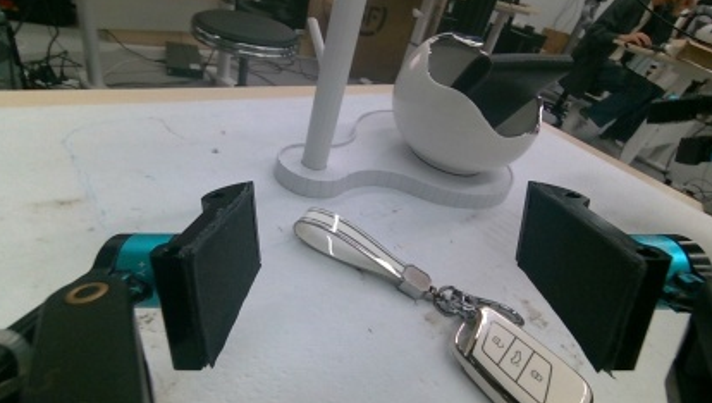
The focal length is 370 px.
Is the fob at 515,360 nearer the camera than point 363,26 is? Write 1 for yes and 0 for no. 1
